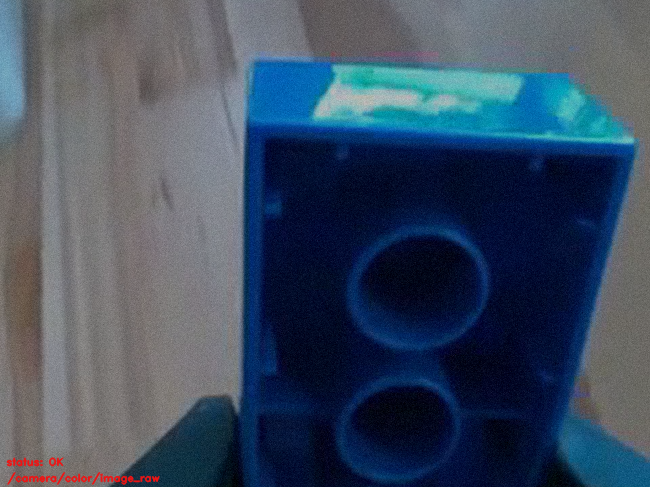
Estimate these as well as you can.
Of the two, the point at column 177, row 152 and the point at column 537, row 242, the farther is the point at column 177, row 152.
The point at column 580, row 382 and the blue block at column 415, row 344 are 20 centimeters apart.
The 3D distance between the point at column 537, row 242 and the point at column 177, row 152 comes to 29 centimeters.
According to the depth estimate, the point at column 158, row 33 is 40 centimeters from the camera.
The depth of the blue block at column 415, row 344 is 8 centimeters.
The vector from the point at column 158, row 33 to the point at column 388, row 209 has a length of 34 centimeters.
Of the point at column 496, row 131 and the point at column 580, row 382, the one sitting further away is the point at column 580, row 382.
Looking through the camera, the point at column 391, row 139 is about 7 centimeters away.
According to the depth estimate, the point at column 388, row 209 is 8 centimeters from the camera.
